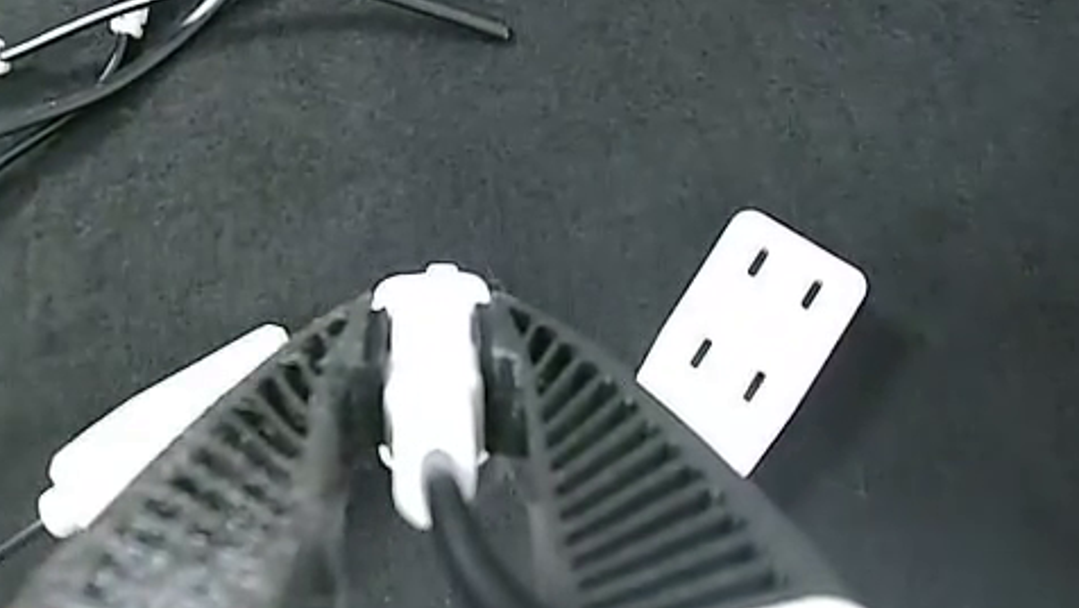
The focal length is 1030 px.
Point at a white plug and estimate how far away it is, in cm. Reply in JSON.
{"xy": [431, 400], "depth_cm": 11.9}
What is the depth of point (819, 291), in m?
0.200
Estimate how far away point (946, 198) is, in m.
0.225
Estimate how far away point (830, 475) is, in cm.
20.7
